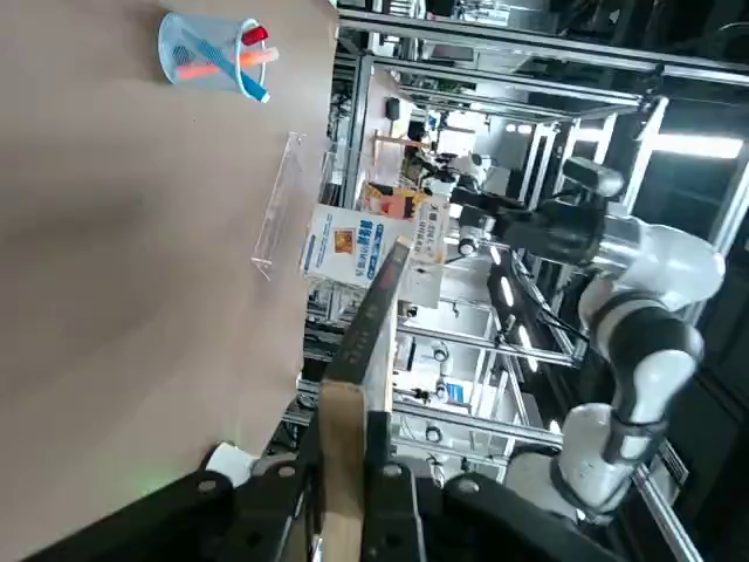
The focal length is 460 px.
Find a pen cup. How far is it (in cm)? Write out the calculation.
Pixel: (204, 53)
Opposite edges: (158, 52), (265, 61)
Size in the image = √((265 − 158)² + (61 − 52)²) = 107 px
Actual size ≈ 12.5 cm
Distance from the camera = focal length × actual size ÷ size in the image = 460 × 12.5 ÷ 107 = 53.7 cm
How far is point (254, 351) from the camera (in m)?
1.06
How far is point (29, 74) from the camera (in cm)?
37.4
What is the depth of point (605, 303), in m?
0.61
